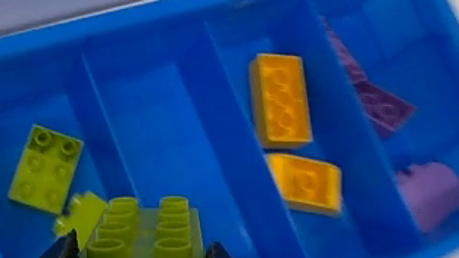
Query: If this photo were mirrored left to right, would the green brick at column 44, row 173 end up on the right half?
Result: yes
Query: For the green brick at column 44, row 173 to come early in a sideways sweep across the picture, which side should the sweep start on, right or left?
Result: left
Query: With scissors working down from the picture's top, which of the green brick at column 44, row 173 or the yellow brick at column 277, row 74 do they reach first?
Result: the yellow brick
